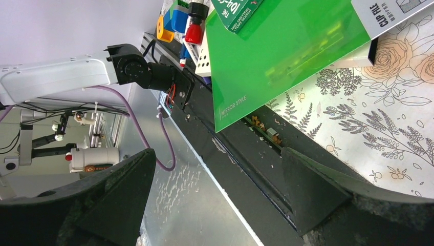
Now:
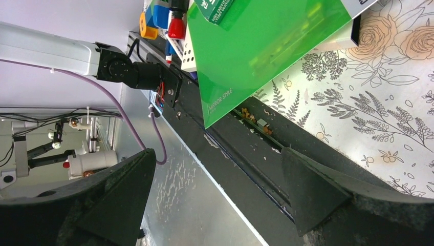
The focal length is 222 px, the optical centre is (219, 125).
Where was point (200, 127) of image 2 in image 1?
[209, 131]
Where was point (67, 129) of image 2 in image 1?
[71, 123]
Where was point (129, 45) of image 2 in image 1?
[144, 47]
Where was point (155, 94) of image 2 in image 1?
[166, 95]
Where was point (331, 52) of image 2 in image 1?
[346, 69]
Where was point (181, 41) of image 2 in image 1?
[197, 46]
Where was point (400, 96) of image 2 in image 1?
[412, 116]
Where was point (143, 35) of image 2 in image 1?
[159, 37]
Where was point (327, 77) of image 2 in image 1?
[341, 92]
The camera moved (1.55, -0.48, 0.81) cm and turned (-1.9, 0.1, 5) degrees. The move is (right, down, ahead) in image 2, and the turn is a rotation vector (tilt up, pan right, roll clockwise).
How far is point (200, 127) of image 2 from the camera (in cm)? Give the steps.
Same point in image 1: (209, 131)
Lens distortion: small
Without the rotation = (209, 131) rotated by (1.9, -0.1, -5) degrees = (209, 125)
Disparity in x = 209 - 200 = 9 px, too small to triangulate
Estimated depth: about 41.4 cm
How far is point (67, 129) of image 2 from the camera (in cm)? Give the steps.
Same point in image 1: (71, 123)
Lens distortion: small
Without the rotation = (71, 123) rotated by (1.9, -0.1, -5) degrees = (71, 129)
Disparity in x = 71 - 67 = 4 px, too small to triangulate
Estimated depth: about 129.5 cm
